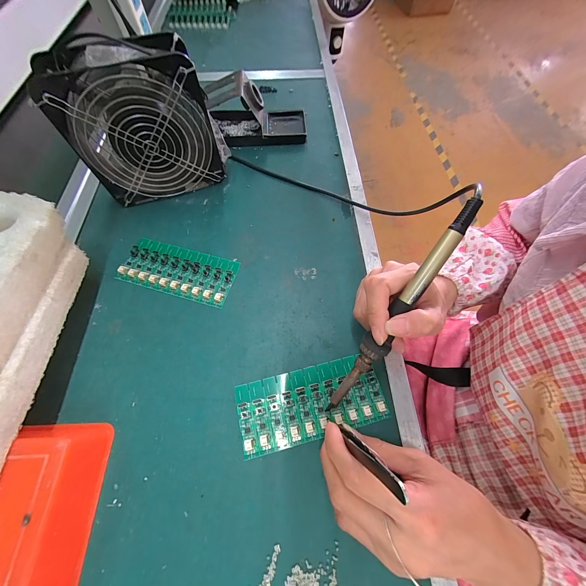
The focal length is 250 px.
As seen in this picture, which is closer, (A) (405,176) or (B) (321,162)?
(B) (321,162)

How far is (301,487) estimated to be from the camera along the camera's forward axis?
213mm

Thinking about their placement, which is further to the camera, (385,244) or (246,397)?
(385,244)

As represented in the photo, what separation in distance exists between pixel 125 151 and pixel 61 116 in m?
0.06

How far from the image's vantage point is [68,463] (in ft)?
0.64

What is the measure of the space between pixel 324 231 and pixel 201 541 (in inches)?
13.14

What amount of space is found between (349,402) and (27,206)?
1.122ft

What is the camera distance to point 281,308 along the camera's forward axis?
28.8 centimetres

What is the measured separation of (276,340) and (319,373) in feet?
0.18

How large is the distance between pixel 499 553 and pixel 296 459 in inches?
5.64

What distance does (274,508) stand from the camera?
0.21 metres

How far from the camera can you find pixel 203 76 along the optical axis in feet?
1.65

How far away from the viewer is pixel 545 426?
0.669ft

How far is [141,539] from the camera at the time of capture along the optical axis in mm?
202

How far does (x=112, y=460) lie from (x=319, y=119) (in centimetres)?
53.9

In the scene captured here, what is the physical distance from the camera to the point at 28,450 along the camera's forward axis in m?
0.19

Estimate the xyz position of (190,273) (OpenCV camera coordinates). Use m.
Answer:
(-0.124, -0.023, 0.305)

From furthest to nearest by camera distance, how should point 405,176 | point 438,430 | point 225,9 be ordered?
point 405,176 → point 225,9 → point 438,430

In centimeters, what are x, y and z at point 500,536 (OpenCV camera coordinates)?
(13.1, 15.4, 16.0)

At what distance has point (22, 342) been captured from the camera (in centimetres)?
20.6

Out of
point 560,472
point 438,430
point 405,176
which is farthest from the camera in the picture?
point 405,176

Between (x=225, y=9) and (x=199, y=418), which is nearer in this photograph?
(x=199, y=418)

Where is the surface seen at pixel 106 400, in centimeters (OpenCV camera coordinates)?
(-18.1, 10.5, 24.6)
